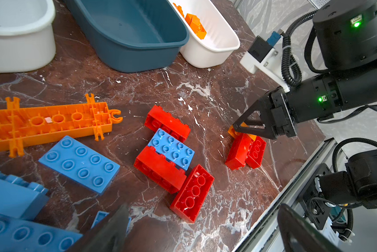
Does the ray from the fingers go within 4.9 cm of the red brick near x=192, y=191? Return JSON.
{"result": false}
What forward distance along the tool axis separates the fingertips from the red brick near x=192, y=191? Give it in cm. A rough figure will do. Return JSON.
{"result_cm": 9}
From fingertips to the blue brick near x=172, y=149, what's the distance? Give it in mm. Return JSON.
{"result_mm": 130}
